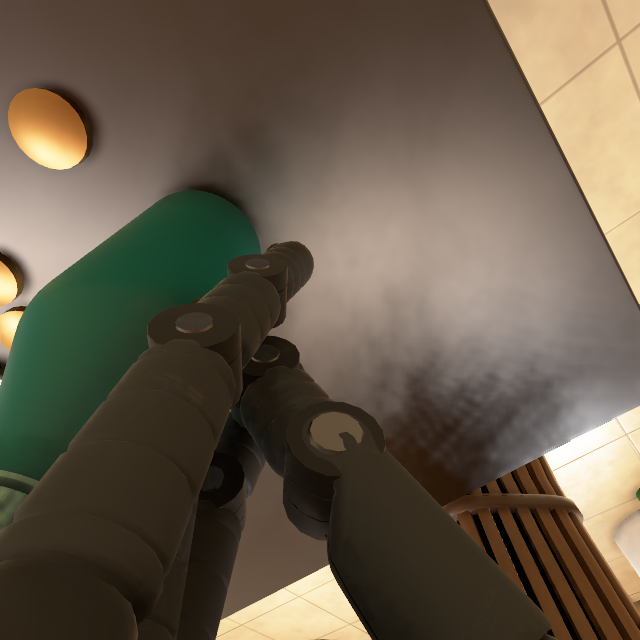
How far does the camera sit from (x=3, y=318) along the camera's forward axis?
270mm

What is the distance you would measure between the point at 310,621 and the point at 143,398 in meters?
2.652

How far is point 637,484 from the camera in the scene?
1.658 metres

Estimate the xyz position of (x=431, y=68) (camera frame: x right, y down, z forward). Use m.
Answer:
(0.060, -0.135, 0.213)

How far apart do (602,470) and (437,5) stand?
6.357 ft

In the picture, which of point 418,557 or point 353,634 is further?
point 353,634

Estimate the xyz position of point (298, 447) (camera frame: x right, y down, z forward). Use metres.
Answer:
(-0.004, 0.026, 0.079)

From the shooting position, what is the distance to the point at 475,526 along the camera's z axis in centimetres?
66.9

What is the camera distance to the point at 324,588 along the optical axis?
6.509 ft

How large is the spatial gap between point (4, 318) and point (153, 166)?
15.2 centimetres

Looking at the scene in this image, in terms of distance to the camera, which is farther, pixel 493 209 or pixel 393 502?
pixel 493 209

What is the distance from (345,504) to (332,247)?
207 mm

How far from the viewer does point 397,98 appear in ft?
0.719

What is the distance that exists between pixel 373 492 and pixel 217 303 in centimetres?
4.9

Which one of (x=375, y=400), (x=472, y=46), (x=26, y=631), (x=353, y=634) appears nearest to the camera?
(x=26, y=631)

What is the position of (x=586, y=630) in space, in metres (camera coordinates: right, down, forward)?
(0.361, 0.421, 0.535)

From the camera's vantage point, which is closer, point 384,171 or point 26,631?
point 26,631

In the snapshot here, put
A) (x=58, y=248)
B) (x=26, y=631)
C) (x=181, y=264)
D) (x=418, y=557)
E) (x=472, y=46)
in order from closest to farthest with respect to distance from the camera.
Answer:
1. (x=26, y=631)
2. (x=418, y=557)
3. (x=181, y=264)
4. (x=472, y=46)
5. (x=58, y=248)

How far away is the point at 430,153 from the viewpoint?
234 millimetres

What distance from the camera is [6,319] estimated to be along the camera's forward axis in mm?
270

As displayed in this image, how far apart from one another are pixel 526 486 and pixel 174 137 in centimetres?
79.9

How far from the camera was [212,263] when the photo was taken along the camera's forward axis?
0.576 ft

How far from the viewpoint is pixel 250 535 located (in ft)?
1.366
